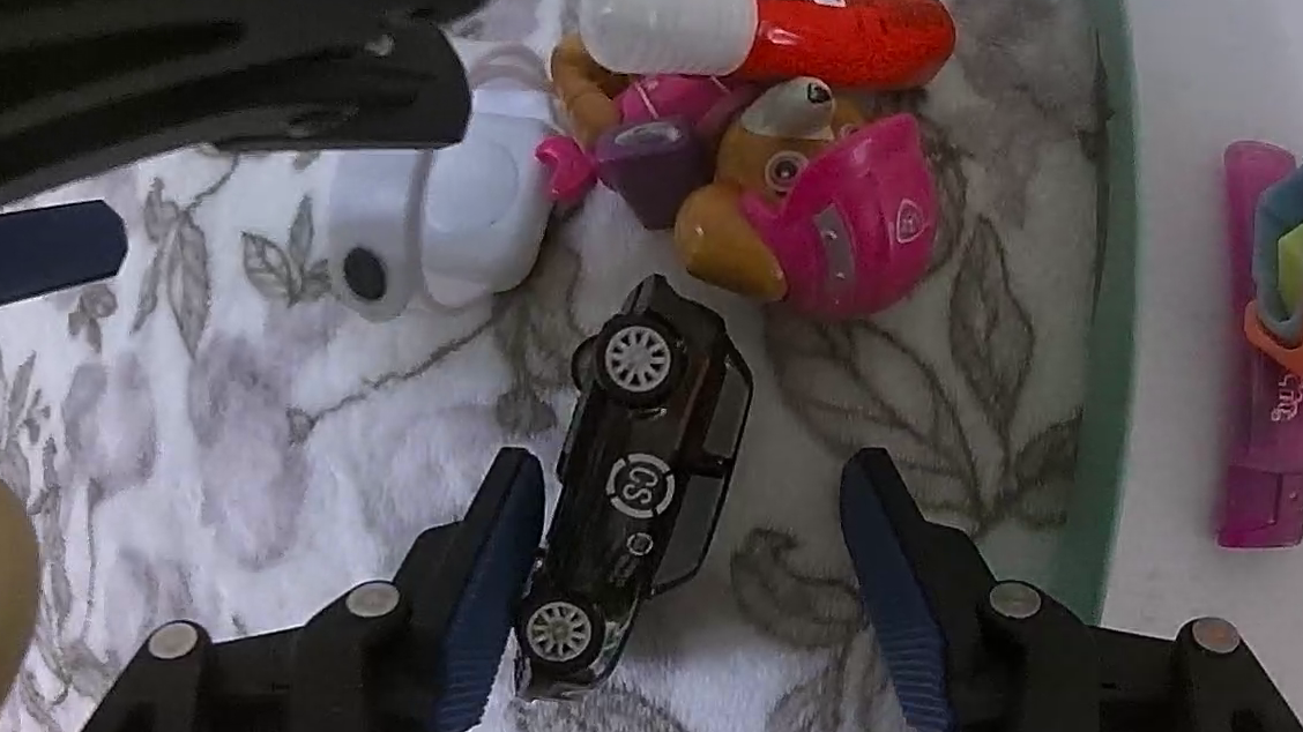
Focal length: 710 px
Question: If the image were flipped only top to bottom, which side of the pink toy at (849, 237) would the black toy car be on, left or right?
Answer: left

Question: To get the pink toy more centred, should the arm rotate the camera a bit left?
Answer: no

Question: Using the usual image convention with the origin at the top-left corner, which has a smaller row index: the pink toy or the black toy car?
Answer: the pink toy

